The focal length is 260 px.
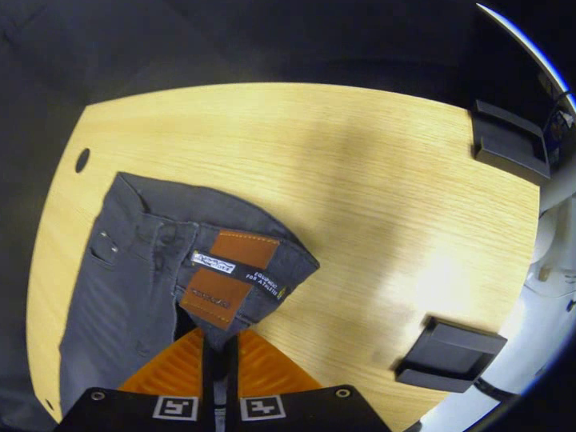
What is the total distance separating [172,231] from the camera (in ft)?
0.795

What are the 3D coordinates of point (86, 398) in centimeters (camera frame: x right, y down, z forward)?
(-6.0, 7.2, 4.3)

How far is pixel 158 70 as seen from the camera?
18.94 inches

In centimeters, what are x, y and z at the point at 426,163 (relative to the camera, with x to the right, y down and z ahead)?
(13.1, -5.2, 20.4)

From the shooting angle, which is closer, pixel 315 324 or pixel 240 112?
pixel 315 324

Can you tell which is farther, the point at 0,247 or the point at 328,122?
the point at 0,247

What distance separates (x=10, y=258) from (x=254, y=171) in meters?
0.622

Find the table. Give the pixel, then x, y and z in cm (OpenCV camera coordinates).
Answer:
(382, 190), at (8.3, -2.4, 21.1)

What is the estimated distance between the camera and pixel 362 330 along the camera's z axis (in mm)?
188

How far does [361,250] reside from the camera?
0.671 feet

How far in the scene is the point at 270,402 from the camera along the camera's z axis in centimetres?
6.3

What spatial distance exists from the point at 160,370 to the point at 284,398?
5.4cm

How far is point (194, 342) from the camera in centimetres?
10.7

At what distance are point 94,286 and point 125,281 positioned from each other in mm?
74

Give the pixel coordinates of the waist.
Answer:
[214, 262]

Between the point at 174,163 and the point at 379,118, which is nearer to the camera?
the point at 379,118

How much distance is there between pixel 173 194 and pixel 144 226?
0.056 m

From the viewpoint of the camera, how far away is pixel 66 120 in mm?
379

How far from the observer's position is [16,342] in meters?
0.317
